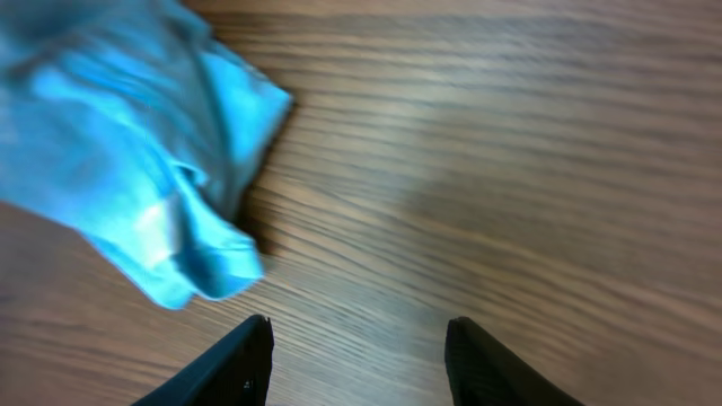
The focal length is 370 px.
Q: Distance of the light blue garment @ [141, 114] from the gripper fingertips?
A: Something like 154 mm.
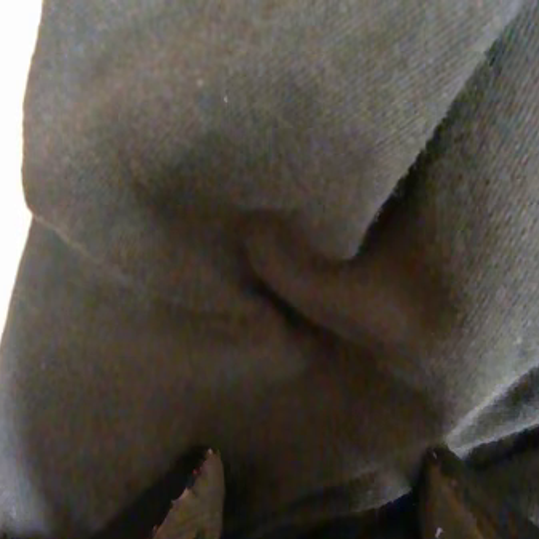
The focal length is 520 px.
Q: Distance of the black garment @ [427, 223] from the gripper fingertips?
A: Something like 50 mm.
